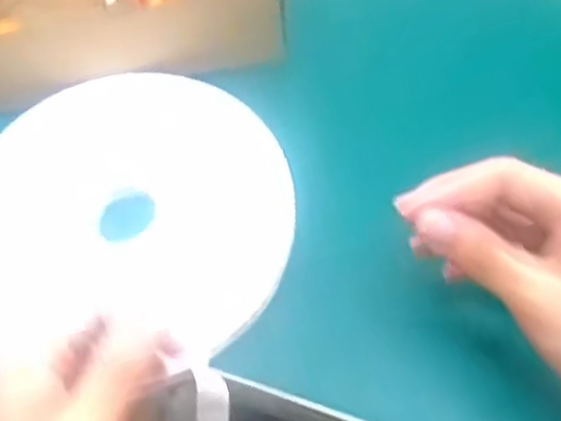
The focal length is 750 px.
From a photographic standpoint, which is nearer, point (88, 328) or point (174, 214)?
point (88, 328)

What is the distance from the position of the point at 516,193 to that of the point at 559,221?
0.021 m

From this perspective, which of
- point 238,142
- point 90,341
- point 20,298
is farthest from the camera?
point 238,142

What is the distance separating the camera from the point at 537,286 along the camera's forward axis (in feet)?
0.999

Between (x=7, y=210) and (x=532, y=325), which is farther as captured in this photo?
(x=7, y=210)

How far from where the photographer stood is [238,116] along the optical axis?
44.1 cm

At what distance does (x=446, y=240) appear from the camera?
1.042ft

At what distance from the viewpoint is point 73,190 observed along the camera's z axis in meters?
0.425

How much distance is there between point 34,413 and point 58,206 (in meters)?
0.172

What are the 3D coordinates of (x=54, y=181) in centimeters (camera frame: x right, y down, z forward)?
(-13.0, -1.7, 42.7)

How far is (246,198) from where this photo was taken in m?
0.417

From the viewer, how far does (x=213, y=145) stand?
436 mm

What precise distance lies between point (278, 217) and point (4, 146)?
0.170 meters

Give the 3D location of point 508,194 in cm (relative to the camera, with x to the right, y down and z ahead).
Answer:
(9.5, -0.7, 31.7)

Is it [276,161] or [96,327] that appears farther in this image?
[276,161]

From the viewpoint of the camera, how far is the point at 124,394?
286 mm

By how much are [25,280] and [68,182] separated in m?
0.065

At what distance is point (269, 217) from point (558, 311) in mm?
163

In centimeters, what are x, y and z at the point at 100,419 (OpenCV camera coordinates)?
(-6.7, 7.8, 27.7)

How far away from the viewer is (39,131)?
1.461 feet

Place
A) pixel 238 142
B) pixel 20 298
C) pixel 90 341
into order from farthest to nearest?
pixel 238 142
pixel 20 298
pixel 90 341

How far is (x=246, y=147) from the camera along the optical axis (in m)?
0.432

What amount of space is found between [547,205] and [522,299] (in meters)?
0.040
